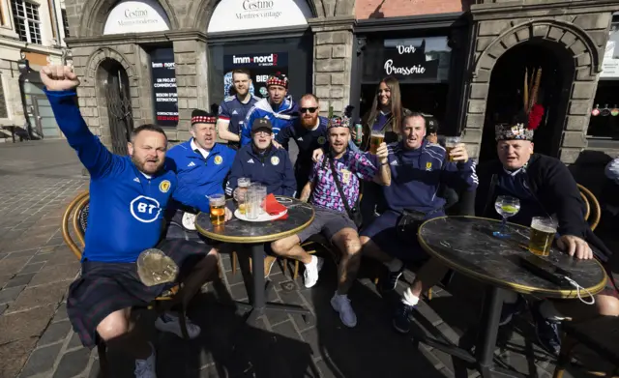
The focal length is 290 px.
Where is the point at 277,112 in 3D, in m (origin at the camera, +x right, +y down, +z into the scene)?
(-0.48, -1.14, 4.38)

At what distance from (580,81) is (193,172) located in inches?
265

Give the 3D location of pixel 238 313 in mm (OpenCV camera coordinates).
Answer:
(-676, 1187, 2787)

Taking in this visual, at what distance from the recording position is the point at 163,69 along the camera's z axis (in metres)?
8.05

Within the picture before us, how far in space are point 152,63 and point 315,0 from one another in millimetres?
4945

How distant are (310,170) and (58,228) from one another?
13.8 feet

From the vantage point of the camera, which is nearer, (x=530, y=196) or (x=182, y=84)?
(x=530, y=196)

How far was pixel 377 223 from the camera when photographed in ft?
10.2

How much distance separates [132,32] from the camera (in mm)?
7871

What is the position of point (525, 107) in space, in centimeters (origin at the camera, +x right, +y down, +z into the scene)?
(199, -75, 269)

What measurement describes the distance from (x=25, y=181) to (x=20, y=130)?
15.8 metres

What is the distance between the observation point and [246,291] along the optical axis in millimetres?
3125

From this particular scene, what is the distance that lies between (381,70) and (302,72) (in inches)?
71.7

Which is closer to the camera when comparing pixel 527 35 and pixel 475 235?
pixel 475 235

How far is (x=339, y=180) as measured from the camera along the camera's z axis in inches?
130

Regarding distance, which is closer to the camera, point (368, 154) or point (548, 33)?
point (368, 154)

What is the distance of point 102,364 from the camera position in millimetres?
2010

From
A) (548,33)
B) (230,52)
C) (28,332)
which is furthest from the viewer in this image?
(230,52)

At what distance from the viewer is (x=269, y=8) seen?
682 centimetres

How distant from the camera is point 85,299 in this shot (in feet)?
6.09

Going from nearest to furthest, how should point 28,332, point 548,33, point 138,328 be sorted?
point 138,328, point 28,332, point 548,33

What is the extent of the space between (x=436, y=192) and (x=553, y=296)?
1729 mm

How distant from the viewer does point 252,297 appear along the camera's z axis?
2.69 meters
